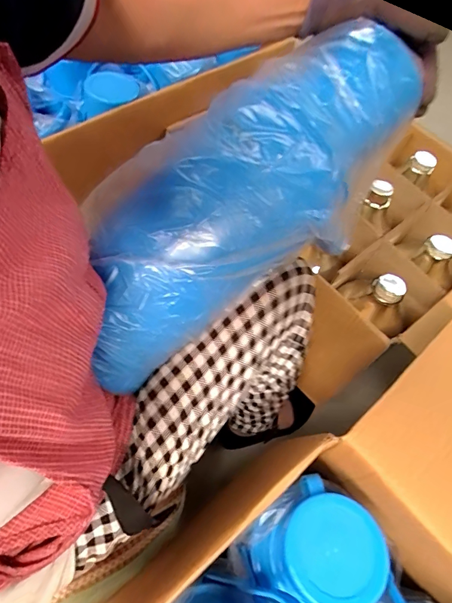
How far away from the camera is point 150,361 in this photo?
1.234ft

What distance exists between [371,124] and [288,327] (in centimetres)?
22.4

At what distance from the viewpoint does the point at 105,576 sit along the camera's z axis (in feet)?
1.549

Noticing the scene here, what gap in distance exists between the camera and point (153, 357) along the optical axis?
37.3cm

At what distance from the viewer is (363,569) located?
0.362 meters

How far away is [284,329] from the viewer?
443mm

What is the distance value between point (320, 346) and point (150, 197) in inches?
14.55

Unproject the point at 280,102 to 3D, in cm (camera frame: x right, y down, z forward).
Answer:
(4.5, -16.4, 31.2)

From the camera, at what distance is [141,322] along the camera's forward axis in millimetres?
342

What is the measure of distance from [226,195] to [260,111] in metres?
0.073

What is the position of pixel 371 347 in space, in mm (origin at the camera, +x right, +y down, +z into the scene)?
(215, 68, 560)

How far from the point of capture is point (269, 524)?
17.60 inches

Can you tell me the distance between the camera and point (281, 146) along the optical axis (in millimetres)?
309

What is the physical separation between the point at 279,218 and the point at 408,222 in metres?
0.465

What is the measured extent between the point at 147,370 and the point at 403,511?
30.6 centimetres

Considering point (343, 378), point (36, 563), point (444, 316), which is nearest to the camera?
point (36, 563)

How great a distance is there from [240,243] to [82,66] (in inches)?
25.84

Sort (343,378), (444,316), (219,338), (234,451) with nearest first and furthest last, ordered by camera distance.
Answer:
(219,338)
(444,316)
(343,378)
(234,451)

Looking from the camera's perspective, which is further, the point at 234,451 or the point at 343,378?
the point at 234,451

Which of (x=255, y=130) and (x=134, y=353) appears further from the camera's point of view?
(x=134, y=353)

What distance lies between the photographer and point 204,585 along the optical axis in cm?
44.6

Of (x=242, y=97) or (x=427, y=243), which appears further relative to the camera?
(x=427, y=243)

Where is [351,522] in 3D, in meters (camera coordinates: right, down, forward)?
(0.127, 0.223, 0.383)
